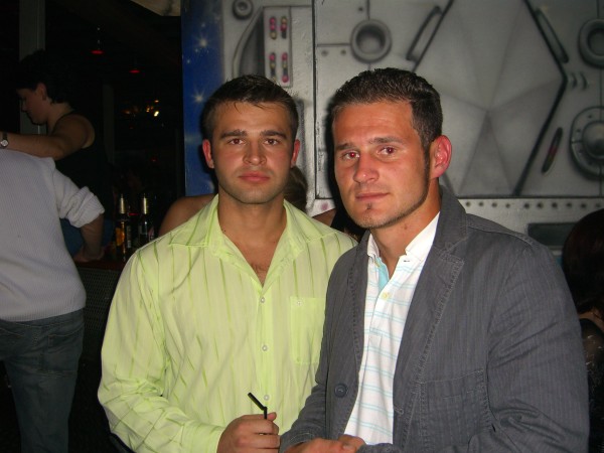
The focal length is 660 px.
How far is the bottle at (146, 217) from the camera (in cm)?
232.0
